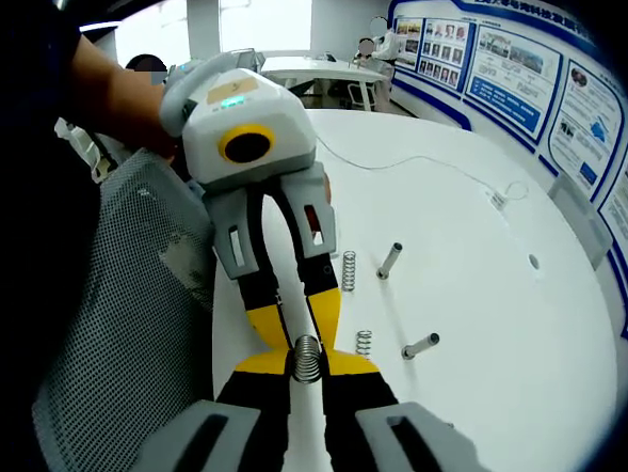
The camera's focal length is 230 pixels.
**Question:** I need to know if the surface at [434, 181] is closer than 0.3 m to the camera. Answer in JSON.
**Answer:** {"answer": false}

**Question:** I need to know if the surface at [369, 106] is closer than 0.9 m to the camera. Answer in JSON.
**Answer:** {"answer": false}

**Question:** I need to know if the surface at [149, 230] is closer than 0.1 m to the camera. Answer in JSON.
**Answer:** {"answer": false}

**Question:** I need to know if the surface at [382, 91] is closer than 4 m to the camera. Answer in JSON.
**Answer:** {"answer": true}

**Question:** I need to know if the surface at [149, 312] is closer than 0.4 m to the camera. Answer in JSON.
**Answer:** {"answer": true}

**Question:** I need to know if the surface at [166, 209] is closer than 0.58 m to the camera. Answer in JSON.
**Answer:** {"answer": true}

